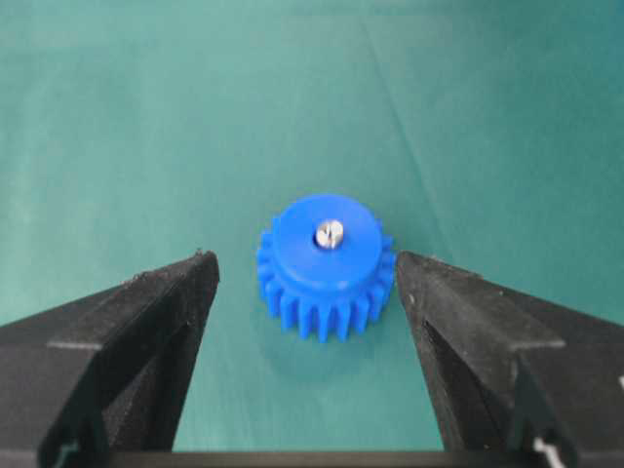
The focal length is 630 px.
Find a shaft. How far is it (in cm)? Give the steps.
Position in the image: (330, 233)
Edges: (329, 220), (329, 249)
Size in the image = 249 − 220 = 29 px
Actual size ≈ 1.3 cm
Distance = focal length × actual size ÷ size in the image = 630 × 1.3 ÷ 29 = 28.2 cm
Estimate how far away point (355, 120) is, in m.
0.371
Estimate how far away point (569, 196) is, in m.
0.344
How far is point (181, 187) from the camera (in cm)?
34.5
